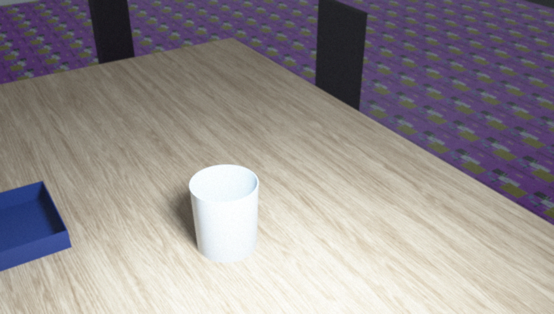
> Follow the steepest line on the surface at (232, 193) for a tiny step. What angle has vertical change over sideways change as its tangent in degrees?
88 deg
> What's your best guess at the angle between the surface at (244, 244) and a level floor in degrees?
88 deg
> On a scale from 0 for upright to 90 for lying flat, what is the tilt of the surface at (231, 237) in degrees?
2 deg
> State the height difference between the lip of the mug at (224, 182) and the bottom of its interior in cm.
10.2cm
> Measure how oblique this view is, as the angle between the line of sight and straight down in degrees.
59 deg
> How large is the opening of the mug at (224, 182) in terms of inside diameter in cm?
9.2cm
